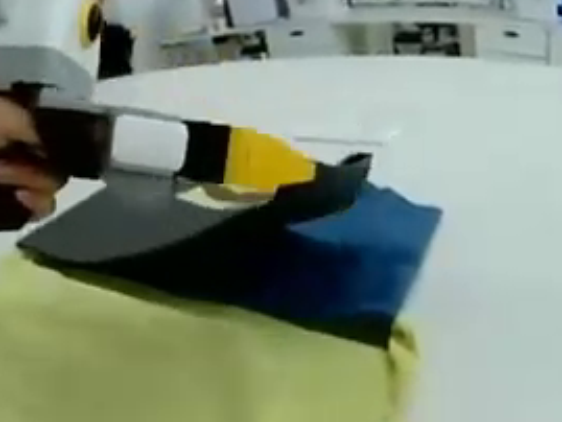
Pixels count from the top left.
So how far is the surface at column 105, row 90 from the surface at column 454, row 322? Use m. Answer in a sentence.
The segment joining the surface at column 105, row 90 and the surface at column 454, row 322 has a length of 1.172 m.
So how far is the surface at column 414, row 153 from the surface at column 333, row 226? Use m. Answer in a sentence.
The segment joining the surface at column 414, row 153 and the surface at column 333, row 226 has a length of 0.184 m.
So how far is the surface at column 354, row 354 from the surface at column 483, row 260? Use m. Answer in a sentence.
The segment joining the surface at column 354, row 354 and the surface at column 483, row 260 has a length of 0.125 m.
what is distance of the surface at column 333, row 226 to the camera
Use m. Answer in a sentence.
The surface at column 333, row 226 appears at a camera distance of 0.330 m.
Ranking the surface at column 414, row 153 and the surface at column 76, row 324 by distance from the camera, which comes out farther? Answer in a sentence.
Looking at the surface at column 414, row 153 and the surface at column 76, row 324, the one further back is the surface at column 414, row 153.
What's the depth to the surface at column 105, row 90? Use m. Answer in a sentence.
The range from the camera to the surface at column 105, row 90 is 1.162 m.
